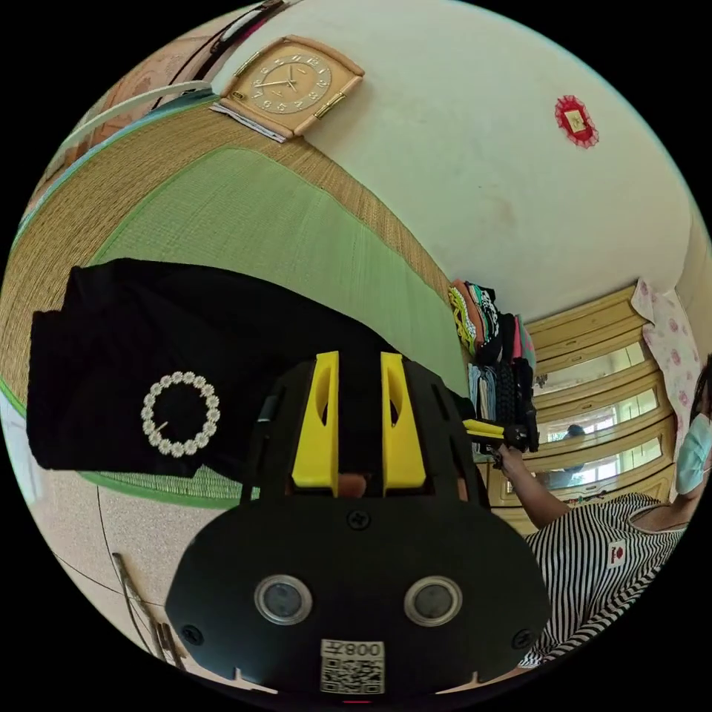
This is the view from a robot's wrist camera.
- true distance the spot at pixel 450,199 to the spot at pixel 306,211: 87.4 centimetres
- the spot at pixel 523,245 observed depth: 101.4 centimetres
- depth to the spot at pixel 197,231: 27.3 centimetres
